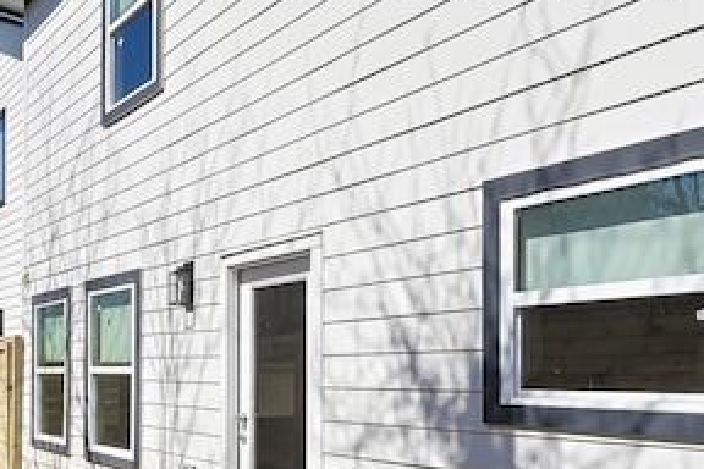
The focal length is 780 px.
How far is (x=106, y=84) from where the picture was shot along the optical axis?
6.97 metres

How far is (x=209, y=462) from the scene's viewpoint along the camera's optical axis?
5181 millimetres

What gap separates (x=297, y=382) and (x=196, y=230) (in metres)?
1.47

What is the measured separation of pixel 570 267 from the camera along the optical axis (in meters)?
3.32

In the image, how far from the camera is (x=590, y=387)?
126 inches

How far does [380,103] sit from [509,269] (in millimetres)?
1229

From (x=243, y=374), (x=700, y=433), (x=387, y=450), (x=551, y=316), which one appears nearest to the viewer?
(x=700, y=433)

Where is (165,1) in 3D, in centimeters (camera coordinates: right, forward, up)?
(-150, 627, 182)

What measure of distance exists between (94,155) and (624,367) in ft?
17.6

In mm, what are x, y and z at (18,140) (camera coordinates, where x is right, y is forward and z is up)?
(-3977, 8977, 1138)

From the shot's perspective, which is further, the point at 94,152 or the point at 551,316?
the point at 94,152

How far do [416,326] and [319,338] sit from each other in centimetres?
79

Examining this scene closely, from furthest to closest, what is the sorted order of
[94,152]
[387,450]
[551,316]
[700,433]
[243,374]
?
[94,152]
[243,374]
[387,450]
[551,316]
[700,433]

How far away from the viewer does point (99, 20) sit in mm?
7192

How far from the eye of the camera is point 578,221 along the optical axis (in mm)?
3319

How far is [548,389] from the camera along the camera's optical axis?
3.32 meters

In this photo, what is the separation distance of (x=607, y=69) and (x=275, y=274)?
93.6 inches

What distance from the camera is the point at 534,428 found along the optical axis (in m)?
3.29

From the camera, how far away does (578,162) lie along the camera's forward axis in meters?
3.30

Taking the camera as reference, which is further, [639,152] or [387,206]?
[387,206]

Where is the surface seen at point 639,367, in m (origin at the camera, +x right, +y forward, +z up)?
(1.04, 3.07, -0.51)

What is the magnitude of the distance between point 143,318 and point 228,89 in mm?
1953
